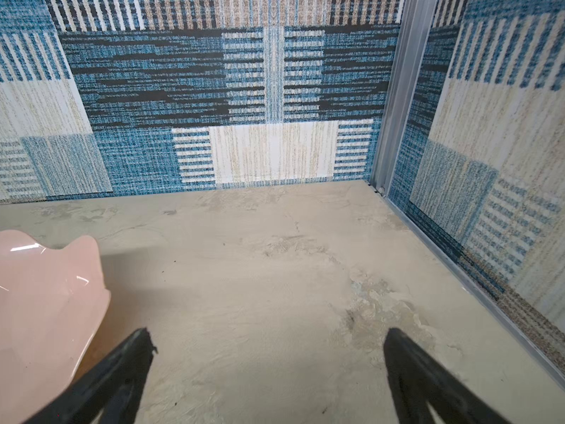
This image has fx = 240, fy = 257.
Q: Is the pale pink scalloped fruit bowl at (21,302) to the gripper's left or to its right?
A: Left.
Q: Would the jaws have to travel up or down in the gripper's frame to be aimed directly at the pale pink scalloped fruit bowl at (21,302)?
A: Go down.
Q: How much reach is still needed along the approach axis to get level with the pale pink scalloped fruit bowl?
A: Around 11.5 cm to go.
